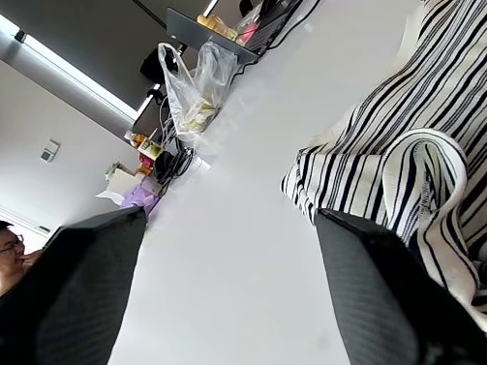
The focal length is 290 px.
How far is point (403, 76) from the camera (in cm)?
22.5
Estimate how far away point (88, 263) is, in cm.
6.5
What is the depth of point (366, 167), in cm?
19.0
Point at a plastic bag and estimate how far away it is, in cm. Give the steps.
Location: (197, 97)
Edge pixels: (167, 93), (231, 79)
Apparent size = √((231 - 167)² + (93 - 79)²) = 66 px
Actual size ≈ 17.5 cm
Distance = focal length × actual size / apparent size = 290 × 17.5 / 66 = 76.9 cm
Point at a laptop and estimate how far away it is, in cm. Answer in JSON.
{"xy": [184, 29], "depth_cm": 78.2}
